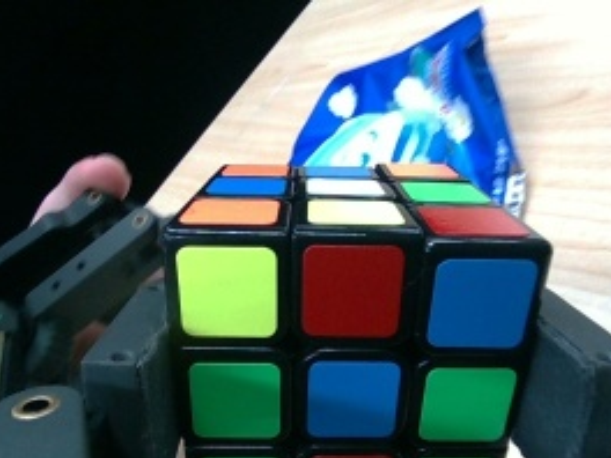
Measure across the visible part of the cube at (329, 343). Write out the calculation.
Real size: about 5.7 cm
Opposite edges: (174, 343), (535, 343)
Size in the image = 535 - 174 = 361 px
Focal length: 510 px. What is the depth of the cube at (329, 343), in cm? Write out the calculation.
Depth = focal length * real size / size in the image = 510 * 5.7 / 361 = 8.1 cm
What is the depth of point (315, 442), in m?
0.086
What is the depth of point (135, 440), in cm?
6.9
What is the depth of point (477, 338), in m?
0.079
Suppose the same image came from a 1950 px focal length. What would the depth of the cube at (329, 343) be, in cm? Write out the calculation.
Depth = focal length * real size / size in the image = 1950 * 5.7 / 361 = 30.8 cm
